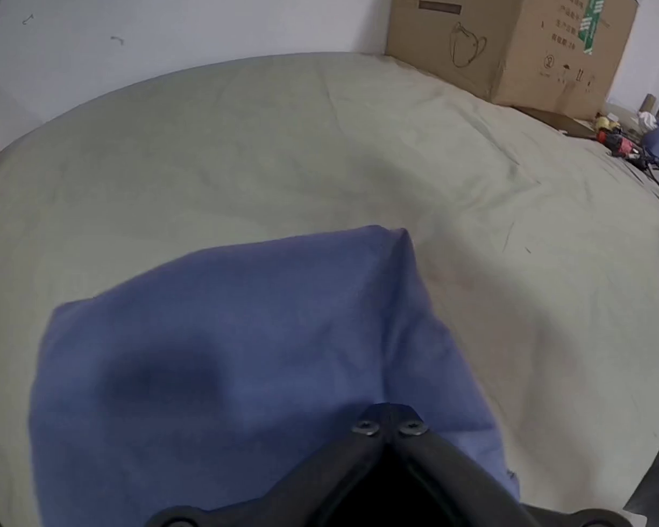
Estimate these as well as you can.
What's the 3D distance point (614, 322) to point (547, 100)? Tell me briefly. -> As the crow flies, point (614, 322) to point (547, 100) is 73 centimetres.
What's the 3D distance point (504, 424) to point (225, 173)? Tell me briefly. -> As the crow flies, point (504, 424) to point (225, 173) is 32 centimetres.
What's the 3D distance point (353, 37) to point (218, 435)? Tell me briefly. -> As the crow flies, point (353, 37) to point (218, 435) is 118 centimetres.
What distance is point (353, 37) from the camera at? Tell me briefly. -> From the viewpoint of this photo, point (353, 37) is 90 centimetres away.
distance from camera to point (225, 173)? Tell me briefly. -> From the viewpoint of this photo, point (225, 173) is 30 centimetres away.
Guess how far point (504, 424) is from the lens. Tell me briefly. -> From where the picture was taken, point (504, 424) is about 13 centimetres away.
